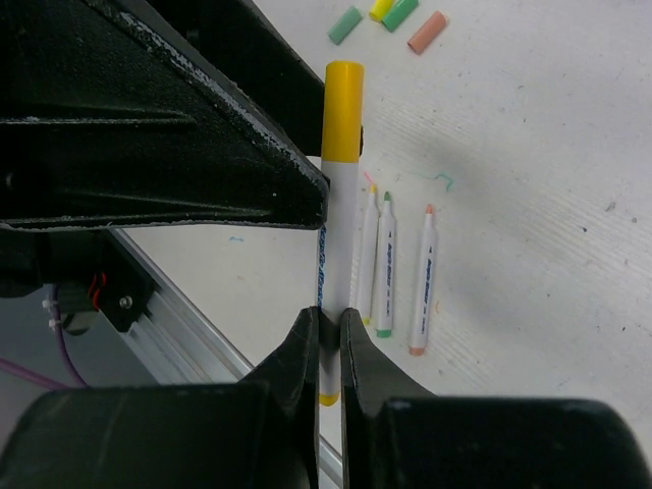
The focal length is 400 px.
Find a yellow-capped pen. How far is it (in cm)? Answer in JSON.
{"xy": [344, 75], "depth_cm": 12.1}
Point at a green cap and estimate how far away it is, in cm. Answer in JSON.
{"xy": [351, 17], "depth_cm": 32.8}
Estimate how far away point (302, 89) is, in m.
0.134
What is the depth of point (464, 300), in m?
0.289
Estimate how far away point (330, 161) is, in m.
0.127
